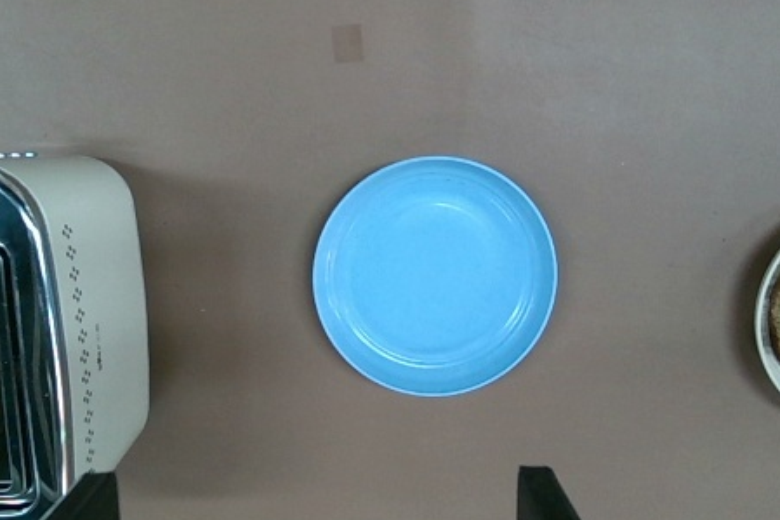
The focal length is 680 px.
Input: From the fingertips, how would one move along the gripper's axes to arrive at the toaster near 9,249?
Output: Left 0.188 meters, up 0.033 meters, forward 0.212 meters.
Input: What movement along the gripper's own three axes takes its tips to the blue plate near 435,261?
Output: Right 0.067 meters, up 0.002 meters, forward 0.394 meters.
